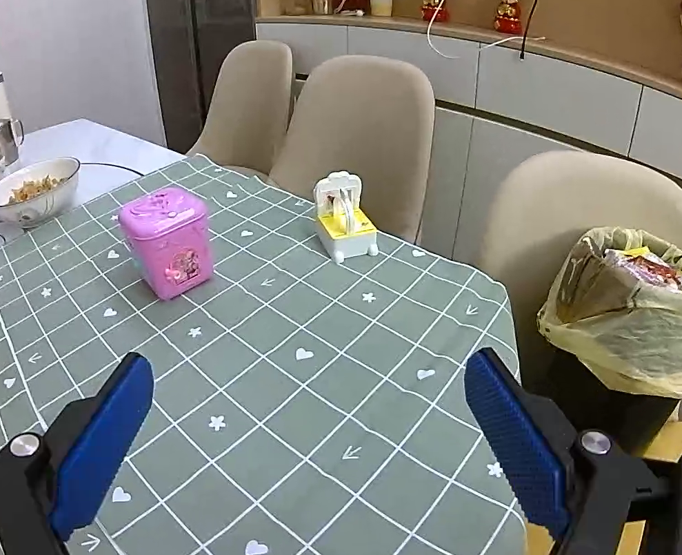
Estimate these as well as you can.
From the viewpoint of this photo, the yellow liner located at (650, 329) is 0.316 metres away.
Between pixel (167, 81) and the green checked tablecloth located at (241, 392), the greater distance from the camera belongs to pixel (167, 81).
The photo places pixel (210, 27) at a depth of 1.459 metres.
